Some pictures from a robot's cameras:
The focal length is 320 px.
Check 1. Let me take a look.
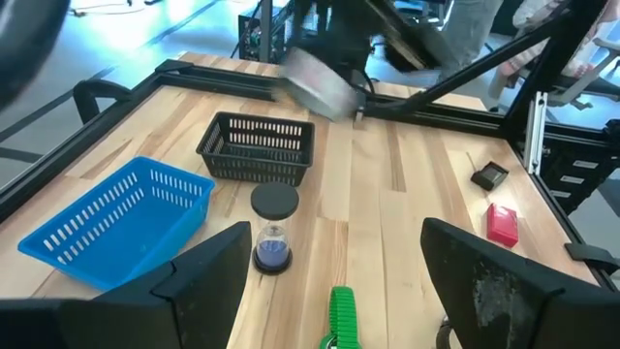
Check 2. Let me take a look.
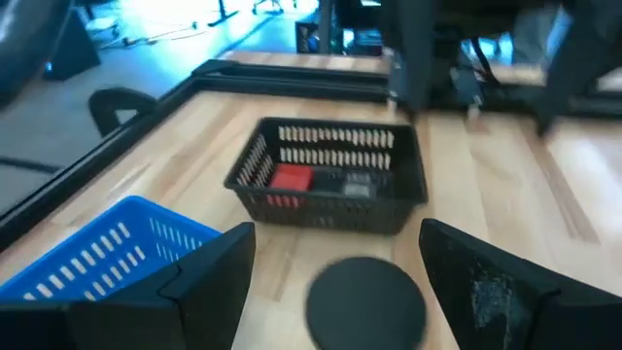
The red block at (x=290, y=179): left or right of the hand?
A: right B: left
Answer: B
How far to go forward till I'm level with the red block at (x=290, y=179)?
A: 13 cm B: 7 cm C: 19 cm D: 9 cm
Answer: C
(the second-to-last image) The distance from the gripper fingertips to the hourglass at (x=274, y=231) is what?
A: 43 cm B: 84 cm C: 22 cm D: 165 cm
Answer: C
